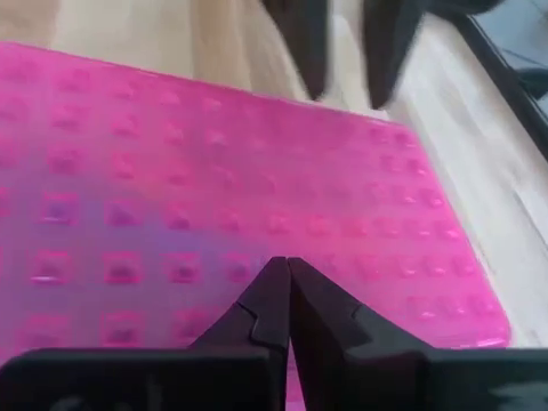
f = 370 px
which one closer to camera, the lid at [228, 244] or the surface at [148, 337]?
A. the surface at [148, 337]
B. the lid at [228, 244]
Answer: A. the surface at [148, 337]
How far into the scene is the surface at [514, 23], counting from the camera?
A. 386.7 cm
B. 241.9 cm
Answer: A. 386.7 cm
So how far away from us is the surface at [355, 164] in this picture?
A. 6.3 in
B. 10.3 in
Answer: A. 6.3 in
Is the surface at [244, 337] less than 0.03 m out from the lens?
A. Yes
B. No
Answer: B. No
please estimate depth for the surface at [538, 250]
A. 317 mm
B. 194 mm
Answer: A. 317 mm
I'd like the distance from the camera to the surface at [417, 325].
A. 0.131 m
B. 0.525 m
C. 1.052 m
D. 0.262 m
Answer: A. 0.131 m
